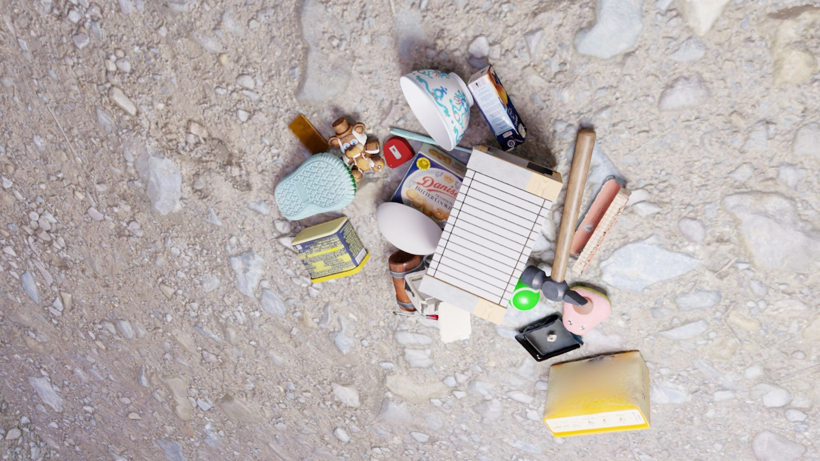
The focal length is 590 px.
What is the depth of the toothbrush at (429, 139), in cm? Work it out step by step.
Edge pixels: (389, 130), (472, 151)
True size across the view ≈ 15.4 cm
Size in the image = sqrt((472 - 389)^2 + (151 - 130)^2) = 86 px
Distance = focal length * true size / size in the image = 590 * 15.4 / 86 = 105.7 cm
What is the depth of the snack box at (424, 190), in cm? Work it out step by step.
Edge pixels: (448, 153), (418, 210)
True size across the view ≈ 12.2 cm
Size in the image = sqrt((448 - 418)^2 + (210 - 153)^2) = 64 px
Distance = focal length * true size / size in the image = 590 * 12.2 / 64 = 112.5 cm
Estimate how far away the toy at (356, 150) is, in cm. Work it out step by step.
Edge pixels: (340, 117), (379, 171)
True size across the view ≈ 12.4 cm
Size in the image = sqrt((379 - 340)^2 + (171 - 117)^2) = 67 px
Distance = focal length * true size / size in the image = 590 * 12.4 / 67 = 109.2 cm
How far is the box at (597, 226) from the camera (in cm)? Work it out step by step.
Edge pixels: (621, 185), (572, 269)
True size across the view ≈ 17.0 cm
Size in the image = sqrt((621 - 572)^2 + (269 - 185)^2) = 97 px
Distance = focal length * true size / size in the image = 590 * 17.0 / 97 = 103.4 cm
